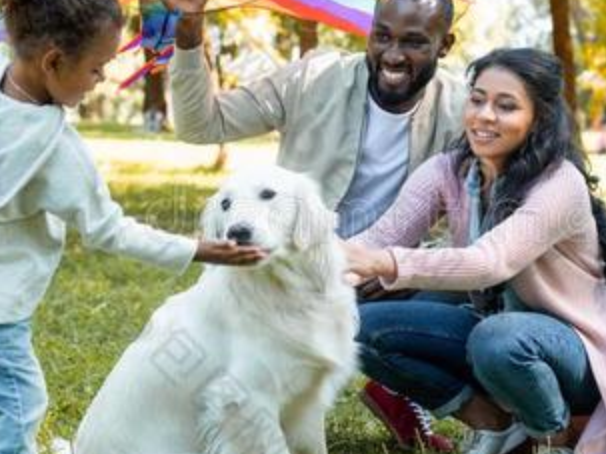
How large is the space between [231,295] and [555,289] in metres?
1.30

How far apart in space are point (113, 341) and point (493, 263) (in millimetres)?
3617

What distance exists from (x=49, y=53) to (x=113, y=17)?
0.67 ft

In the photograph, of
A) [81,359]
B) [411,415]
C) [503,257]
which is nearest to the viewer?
[503,257]

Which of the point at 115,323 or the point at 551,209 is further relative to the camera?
the point at 115,323

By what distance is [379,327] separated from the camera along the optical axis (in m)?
5.07

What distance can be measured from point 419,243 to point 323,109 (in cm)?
67

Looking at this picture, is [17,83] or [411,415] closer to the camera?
[17,83]

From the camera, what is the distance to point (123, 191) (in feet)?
56.6

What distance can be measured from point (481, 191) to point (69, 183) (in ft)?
5.94

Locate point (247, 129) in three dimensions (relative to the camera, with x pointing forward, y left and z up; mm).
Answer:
(5281, 225, 395)

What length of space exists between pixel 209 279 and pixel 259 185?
0.41 m

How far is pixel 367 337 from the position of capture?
5077mm

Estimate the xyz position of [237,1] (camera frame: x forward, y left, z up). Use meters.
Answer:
(5.88, 0.30, 1.02)

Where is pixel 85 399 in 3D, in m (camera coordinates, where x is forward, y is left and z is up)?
(6.10, 1.00, -0.79)

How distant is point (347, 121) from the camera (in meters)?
5.26

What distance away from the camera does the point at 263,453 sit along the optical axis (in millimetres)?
4283

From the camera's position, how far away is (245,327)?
424cm

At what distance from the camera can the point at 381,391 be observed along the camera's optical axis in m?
5.51

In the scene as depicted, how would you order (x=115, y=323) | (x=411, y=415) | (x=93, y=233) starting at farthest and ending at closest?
(x=115, y=323), (x=411, y=415), (x=93, y=233)

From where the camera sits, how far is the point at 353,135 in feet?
17.3

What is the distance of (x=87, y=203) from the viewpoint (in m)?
3.68

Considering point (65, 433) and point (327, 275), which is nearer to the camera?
point (327, 275)
